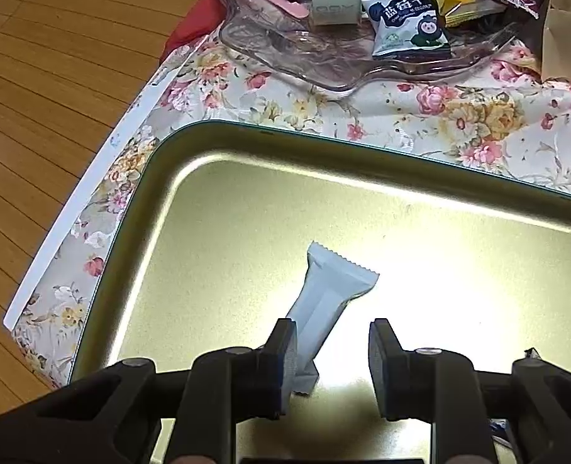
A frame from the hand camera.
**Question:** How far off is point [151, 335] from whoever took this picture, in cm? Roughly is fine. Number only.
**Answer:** 27

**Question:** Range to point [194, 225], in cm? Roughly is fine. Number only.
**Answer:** 29

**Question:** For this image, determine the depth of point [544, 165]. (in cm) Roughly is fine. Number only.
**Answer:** 27

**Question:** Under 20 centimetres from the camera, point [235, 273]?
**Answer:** No.

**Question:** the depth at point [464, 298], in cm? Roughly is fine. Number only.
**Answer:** 25

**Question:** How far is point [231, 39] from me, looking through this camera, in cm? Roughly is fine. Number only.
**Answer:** 30

